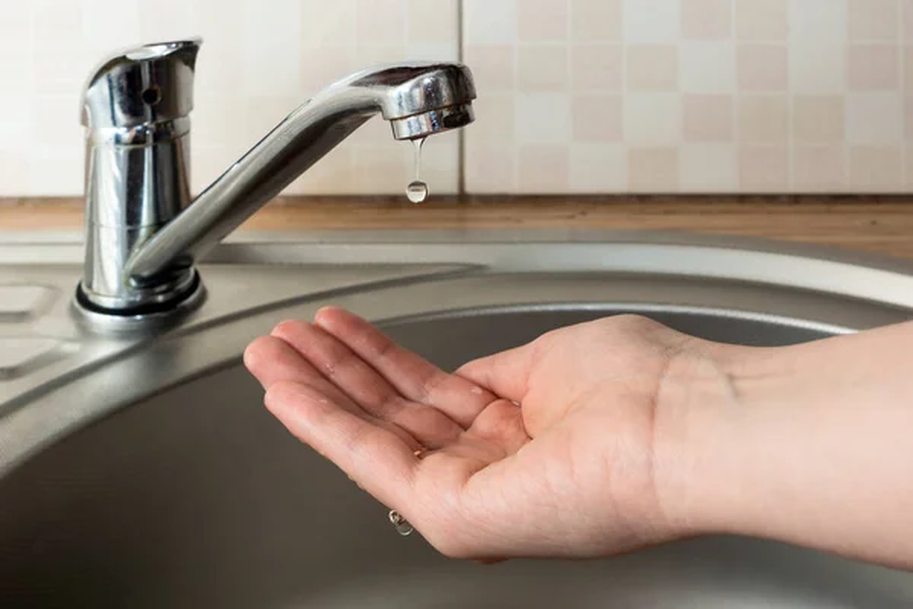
What depth would a depth sensor at the camera report for the faucet handle? Give it in cm. Leave out the unit.

63.8

whats closer to the camera the faucet base or point x=566, y=516

point x=566, y=516

Which is farther from the spot the photo was taken from, point x=273, y=445 or point x=594, y=353?

point x=273, y=445

Would you say point x=215, y=465 lies more than 100 cm from where the camera is?

no

Could you work out the distance between the faucet base at x=140, y=311 and the faucet handle at x=142, y=86? Give it in cm. Leave out the unit.

9.7

